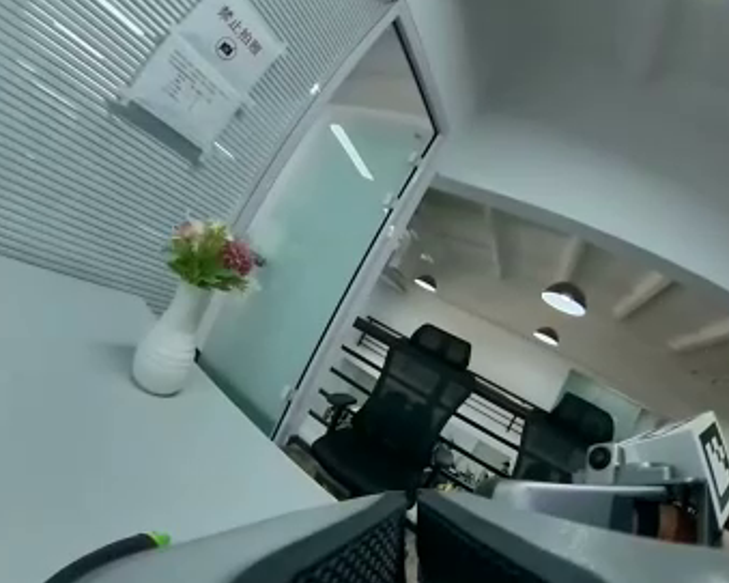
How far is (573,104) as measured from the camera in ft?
6.469

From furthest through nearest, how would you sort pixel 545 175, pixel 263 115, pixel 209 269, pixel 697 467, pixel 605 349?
pixel 605 349 → pixel 545 175 → pixel 263 115 → pixel 209 269 → pixel 697 467

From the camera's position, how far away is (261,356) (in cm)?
228.2

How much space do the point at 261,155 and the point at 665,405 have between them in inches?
264.86

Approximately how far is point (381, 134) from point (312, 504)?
2.350m

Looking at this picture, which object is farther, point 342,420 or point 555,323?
point 555,323

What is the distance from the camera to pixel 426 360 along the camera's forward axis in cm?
172.2

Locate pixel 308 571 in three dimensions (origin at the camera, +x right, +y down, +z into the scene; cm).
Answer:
(-1.5, 6.2, 5.8)

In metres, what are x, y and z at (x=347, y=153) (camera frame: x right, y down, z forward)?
(-0.140, -1.003, 2.335)

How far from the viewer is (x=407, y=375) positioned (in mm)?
1731

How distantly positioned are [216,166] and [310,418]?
173.6 cm

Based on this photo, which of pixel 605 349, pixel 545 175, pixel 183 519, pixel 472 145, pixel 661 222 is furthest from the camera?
pixel 605 349

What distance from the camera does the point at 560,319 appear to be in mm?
5021

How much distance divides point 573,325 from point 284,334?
4.975 m

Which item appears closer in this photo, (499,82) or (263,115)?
(263,115)

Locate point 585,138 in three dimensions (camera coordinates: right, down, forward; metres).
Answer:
(1.477, -1.115, 1.863)

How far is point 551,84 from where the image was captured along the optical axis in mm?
2085

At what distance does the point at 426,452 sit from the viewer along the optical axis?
1538mm

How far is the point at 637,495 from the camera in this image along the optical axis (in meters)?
0.111

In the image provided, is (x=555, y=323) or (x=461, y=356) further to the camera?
(x=555, y=323)

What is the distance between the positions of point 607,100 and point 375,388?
2.610 meters

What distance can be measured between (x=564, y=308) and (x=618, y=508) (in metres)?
3.706

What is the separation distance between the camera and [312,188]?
2.376 meters
